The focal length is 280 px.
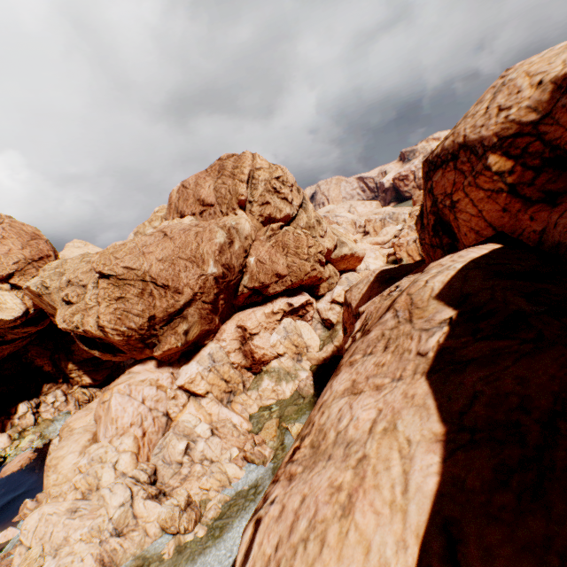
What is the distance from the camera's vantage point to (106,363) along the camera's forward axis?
61.6 m

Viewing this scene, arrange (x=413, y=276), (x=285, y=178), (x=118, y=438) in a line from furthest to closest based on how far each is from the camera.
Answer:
(x=285, y=178) > (x=118, y=438) > (x=413, y=276)

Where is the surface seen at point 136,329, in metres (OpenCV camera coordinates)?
(-16.47, 5.12, 31.84)

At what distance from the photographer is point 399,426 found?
6004 millimetres

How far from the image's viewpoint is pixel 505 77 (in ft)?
38.8

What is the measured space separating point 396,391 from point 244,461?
27108mm

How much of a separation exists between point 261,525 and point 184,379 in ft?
99.3

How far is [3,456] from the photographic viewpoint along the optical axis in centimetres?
4500

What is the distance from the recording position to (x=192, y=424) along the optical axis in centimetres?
2889

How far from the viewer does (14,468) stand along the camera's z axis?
41.1 metres

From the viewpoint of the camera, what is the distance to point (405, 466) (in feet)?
17.3

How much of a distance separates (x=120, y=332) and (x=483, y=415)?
3386 centimetres

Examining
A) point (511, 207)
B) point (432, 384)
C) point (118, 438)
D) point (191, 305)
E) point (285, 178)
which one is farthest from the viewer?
point (285, 178)

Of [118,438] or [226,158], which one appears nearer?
[118,438]

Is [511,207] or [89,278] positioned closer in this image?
[511,207]

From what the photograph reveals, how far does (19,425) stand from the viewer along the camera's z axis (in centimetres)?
4959

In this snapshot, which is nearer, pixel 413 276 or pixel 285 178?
pixel 413 276

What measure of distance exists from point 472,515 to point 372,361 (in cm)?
456

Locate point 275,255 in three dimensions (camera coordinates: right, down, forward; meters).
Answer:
(-1.23, -4.09, 41.53)

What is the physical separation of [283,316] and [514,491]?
130ft

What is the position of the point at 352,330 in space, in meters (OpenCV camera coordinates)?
(3.23, 2.19, 13.34)

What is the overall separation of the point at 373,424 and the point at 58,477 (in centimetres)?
3130

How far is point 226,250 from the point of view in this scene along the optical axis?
1462 inches
